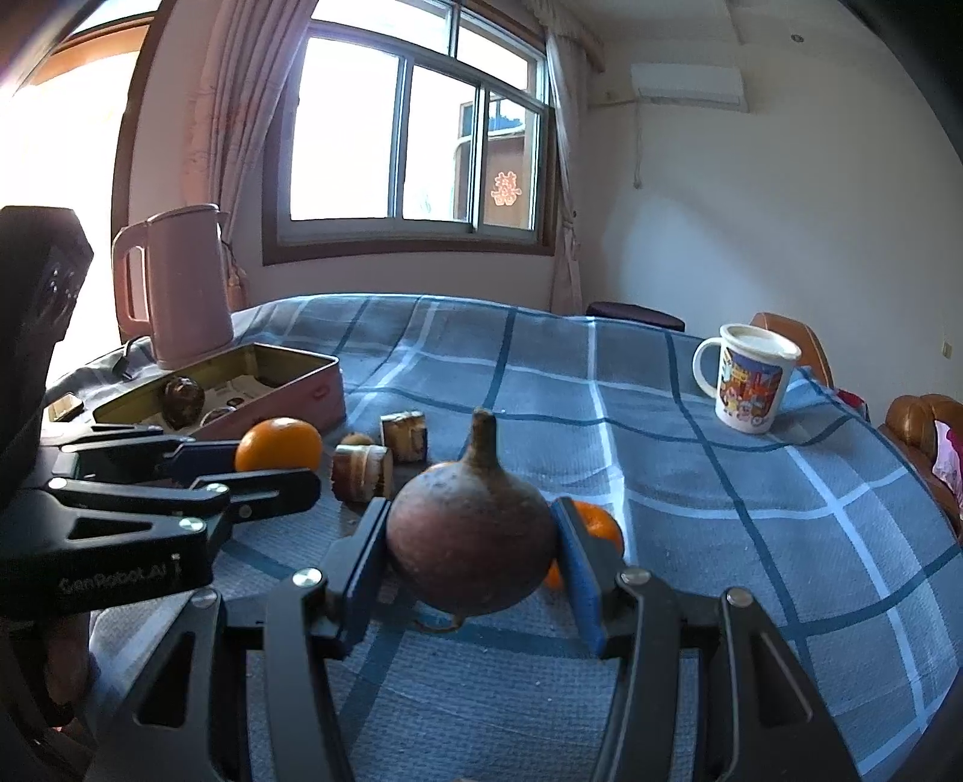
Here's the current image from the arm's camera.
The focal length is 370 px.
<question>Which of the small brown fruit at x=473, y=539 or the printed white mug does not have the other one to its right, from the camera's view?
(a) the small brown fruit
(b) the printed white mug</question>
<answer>(b)</answer>
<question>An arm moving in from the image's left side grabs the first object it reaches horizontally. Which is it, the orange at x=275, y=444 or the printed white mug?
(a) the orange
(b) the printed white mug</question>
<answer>(a)</answer>
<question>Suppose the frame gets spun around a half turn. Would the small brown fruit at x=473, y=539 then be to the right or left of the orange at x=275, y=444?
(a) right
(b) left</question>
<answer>(b)</answer>
